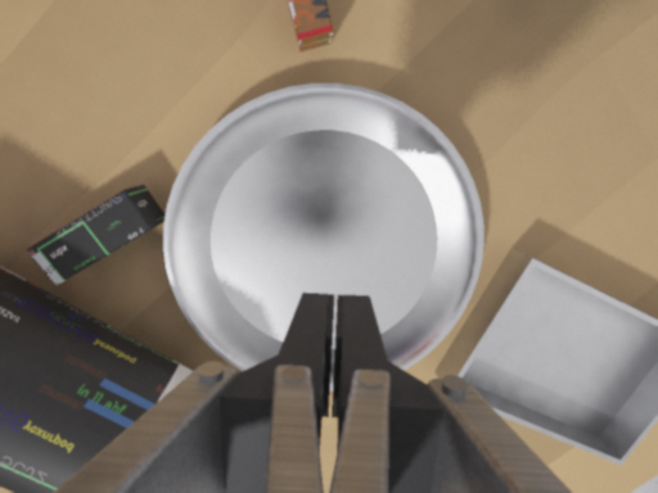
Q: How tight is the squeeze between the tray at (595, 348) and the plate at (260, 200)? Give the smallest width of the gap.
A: 1.2 cm.
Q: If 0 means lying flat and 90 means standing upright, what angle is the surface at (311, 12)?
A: 0°.
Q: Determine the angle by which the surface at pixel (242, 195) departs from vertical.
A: 90°.
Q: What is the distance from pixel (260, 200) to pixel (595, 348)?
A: 19.0 cm.
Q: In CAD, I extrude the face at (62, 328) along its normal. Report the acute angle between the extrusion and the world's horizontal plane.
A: 6°.
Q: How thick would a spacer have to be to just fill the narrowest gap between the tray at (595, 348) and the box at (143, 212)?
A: 15.4 cm.
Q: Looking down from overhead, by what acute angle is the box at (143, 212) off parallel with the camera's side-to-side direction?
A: 29°.
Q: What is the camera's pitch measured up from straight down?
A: 16°.
